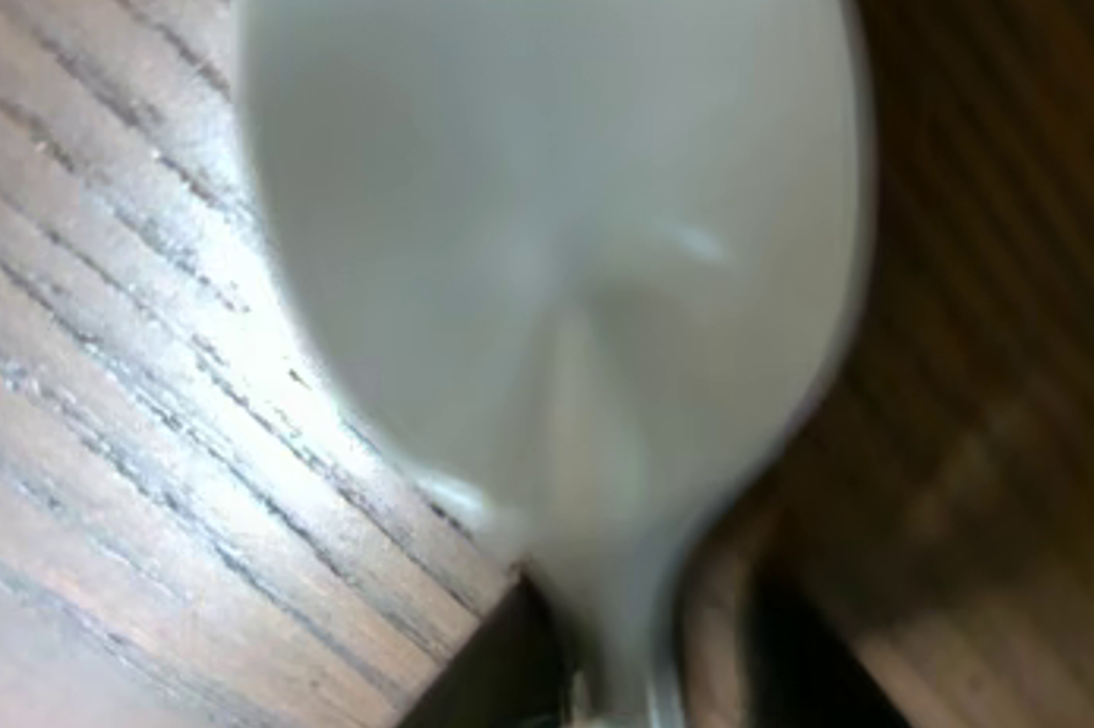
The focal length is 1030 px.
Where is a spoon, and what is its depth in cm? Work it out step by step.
Location: (559, 130)
Edge pixels: (279, 267), (862, 267)
Size in the image = 862 - 279 = 583 px
Physical size: about 4.3 cm
Distance from the camera = focal length * physical size / size in the image = 1030 * 4.3 / 583 = 7.6 cm
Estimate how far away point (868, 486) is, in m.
0.09
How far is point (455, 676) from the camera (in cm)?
7.3
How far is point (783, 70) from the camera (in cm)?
6.7
